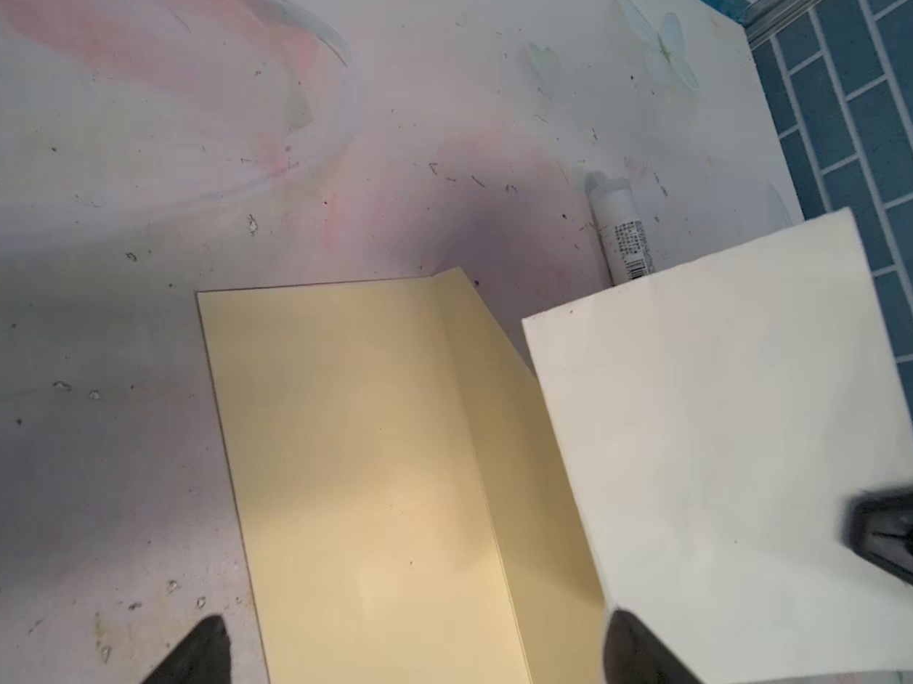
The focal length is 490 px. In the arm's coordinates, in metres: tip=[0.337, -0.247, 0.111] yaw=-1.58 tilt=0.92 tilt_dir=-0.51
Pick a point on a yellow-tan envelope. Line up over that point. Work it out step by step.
Yellow-tan envelope: pixel (376, 480)
Going straight down, the gripper lands at: (257, 582)
Offset right in the image ≈ 0.047 m
Offset up in the image ≈ 0.034 m
Image right, in the arm's axes = (cos(yaw), sin(yaw)) = (cos(-1.58), sin(-1.58)) = (-0.009, -1.000)
Image up, in the arm's axes = (-sin(yaw), cos(yaw)) = (1.000, -0.009)
Move = offset right × image right + offset up × image up = 0.047 × (-0.009, -1.000) + 0.034 × (1.000, -0.009) = (0.034, -0.047) m
New position = tip + move = (0.337, -0.247) + (0.034, -0.047) = (0.371, -0.294) m
Length of the move = √(0.034² + (-0.047)²) = 0.058 m
Lined up to begin with (within 0.02 m)? 0.058 ≥ 0.02, so no
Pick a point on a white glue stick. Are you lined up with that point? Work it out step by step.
White glue stick: pixel (625, 231)
Going straight down, the gripper lands at: (257, 582)
Offset right in the image ≈ 0.209 m
Offset up in the image ≈ 0.183 m
Image right, in the arm's axes = (cos(yaw), sin(yaw)) = (cos(-1.58), sin(-1.58)) = (-0.009, -1.000)
Image up, in the arm's axes = (-sin(yaw), cos(yaw)) = (1.000, -0.009)
Move = offset right × image right + offset up × image up = 0.209 × (-0.009, -1.000) + 0.183 × (1.000, -0.009) = (0.181, -0.211) m
New position = tip + move = (0.337, -0.247) + (0.181, -0.211) = (0.518, -0.458) m
Length of the move = √(0.181² + (-0.211)²) = 0.278 m
Lined up (within 0.02 m)? 0.278 ≥ 0.02, so no
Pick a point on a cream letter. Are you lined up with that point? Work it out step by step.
Cream letter: pixel (731, 441)
Going straight down, the gripper lands at: (257, 582)
Offset right in the image ≈ 0.115 m
Offset up in the image ≈ 0.041 m
Image right, in the arm's axes = (cos(yaw), sin(yaw)) = (cos(-1.58), sin(-1.58)) = (-0.009, -1.000)
Image up, in the arm's axes = (-sin(yaw), cos(yaw)) = (1.000, -0.009)
Move = offset right × image right + offset up × image up = 0.115 × (-0.009, -1.000) + 0.041 × (1.000, -0.009) = (0.040, -0.115) m
New position = tip + move = (0.337, -0.247) + (0.040, -0.115) = (0.377, -0.362) m
Length of the move = √(0.040² + (-0.115)²) = 0.122 m
Lined up (within 0.02 m)? 0.122 ≥ 0.02, so no
